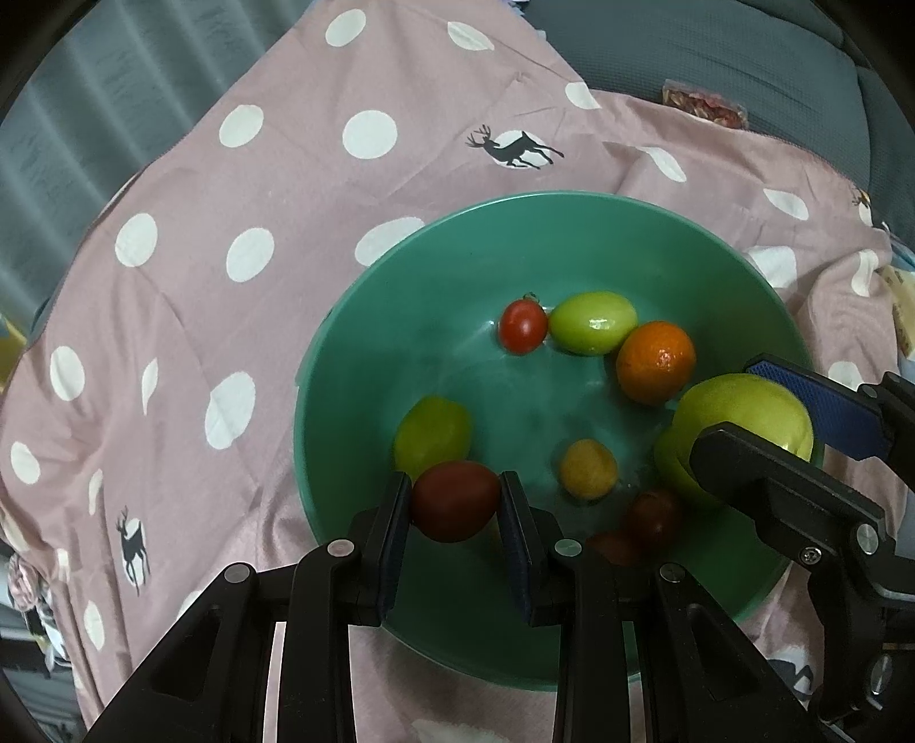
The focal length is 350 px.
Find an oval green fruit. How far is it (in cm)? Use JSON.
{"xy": [593, 322], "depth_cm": 17.0}
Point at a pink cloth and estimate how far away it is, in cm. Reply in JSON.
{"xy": [241, 189], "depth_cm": 32.2}
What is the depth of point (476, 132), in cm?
33.8
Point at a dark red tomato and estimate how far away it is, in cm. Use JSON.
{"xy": [455, 500], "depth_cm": 10.4}
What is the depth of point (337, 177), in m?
0.345
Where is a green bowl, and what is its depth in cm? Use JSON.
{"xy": [366, 320], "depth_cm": 16.1}
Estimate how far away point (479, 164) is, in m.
0.338
